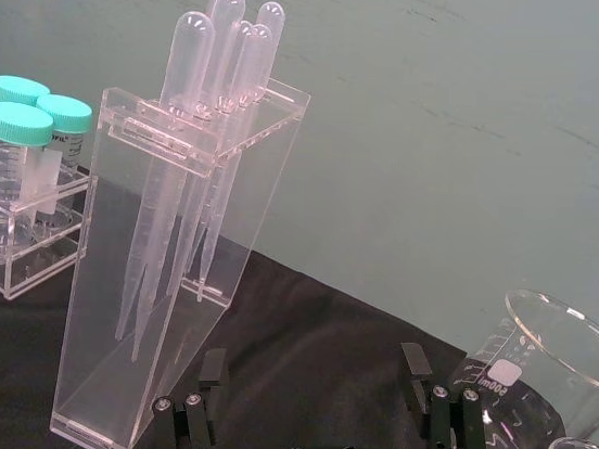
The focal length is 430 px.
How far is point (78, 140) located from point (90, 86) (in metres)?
0.627

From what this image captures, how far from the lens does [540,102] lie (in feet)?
2.058

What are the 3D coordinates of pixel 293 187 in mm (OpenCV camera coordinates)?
(-11, -70, 797)

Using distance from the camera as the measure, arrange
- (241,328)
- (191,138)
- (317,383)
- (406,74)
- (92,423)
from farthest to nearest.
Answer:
1. (406,74)
2. (241,328)
3. (317,383)
4. (92,423)
5. (191,138)

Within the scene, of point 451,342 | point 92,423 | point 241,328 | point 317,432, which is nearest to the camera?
point 92,423

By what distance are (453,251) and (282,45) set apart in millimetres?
461

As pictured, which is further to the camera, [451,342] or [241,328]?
[451,342]

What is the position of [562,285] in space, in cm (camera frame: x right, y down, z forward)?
(44.5, 10.4, 72.4)

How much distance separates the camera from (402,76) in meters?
0.668

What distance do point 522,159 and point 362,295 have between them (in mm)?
379

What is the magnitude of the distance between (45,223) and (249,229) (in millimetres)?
144

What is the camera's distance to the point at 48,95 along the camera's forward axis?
283 mm

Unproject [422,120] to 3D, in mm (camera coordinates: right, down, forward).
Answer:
(198, -167, 685)

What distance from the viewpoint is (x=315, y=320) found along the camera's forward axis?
38.4 centimetres

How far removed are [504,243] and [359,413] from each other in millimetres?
523

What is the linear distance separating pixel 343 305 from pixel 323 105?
41.3 cm

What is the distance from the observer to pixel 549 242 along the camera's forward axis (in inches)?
27.63

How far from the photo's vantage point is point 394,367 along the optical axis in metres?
0.364

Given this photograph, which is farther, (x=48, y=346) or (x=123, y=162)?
(x=48, y=346)

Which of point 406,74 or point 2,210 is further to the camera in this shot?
point 406,74

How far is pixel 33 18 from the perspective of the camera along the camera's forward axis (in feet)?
2.610

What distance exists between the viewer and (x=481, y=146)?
675 mm

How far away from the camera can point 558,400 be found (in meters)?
0.269
